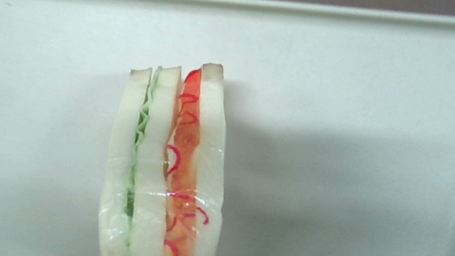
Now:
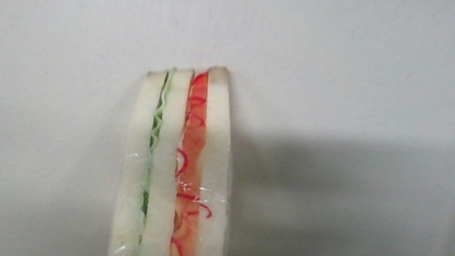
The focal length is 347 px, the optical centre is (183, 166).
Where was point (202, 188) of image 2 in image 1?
moved
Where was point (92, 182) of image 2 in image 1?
hidden
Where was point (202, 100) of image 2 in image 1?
moved
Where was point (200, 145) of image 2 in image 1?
moved
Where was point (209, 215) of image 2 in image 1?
moved
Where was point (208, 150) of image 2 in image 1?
moved
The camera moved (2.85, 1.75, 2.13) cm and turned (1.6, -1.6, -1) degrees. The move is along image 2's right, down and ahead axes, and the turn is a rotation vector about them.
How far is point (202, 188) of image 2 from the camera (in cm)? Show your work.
Match in image 1: it moved, so can't triangulate
Depth ≈ 13.9 cm
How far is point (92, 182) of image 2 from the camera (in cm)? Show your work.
Match in image 1: hidden, so can't triangulate
Depth ≈ 22.3 cm
